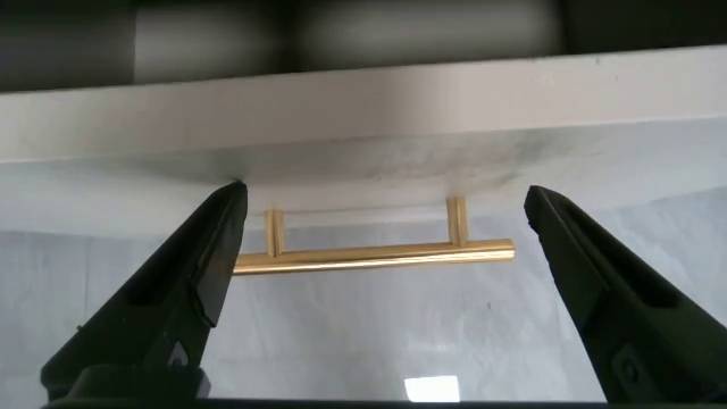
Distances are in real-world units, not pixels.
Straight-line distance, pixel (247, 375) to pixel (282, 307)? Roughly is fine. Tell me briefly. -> About 133 mm apart.
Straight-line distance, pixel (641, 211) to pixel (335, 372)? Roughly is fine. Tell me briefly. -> About 599 mm apart.
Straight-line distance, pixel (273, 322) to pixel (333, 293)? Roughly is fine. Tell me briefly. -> About 118 mm apart.
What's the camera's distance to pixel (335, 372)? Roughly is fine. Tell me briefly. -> Its depth is about 628 mm.
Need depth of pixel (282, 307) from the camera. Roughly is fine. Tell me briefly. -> Estimated at 656 mm.
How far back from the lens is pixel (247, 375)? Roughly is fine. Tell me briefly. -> I'd say 650 mm.
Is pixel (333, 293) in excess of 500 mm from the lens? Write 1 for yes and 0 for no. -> 1
